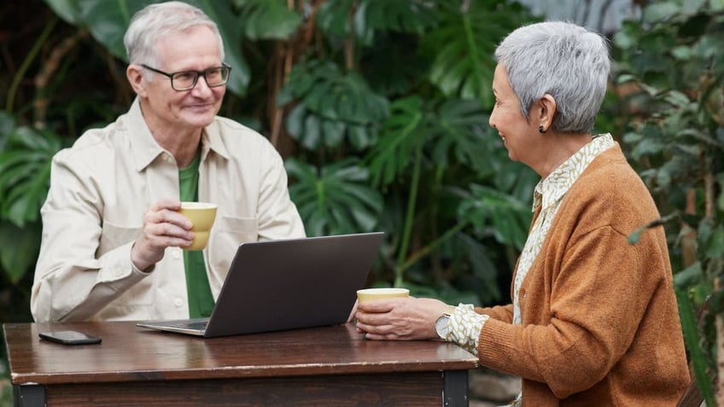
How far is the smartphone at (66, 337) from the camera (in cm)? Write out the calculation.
Edge pixels: (39, 337), (100, 338)
Real span parallel to the image plane ≈ 10.6 cm
Span in pixels = √((100 − 39)² + (338 − 337)²) = 61 px
Focal length ≈ 1970 px
Distance from the camera = focal length × real span / span in pixels = 1970 × 10.6 / 61 = 342.3 cm
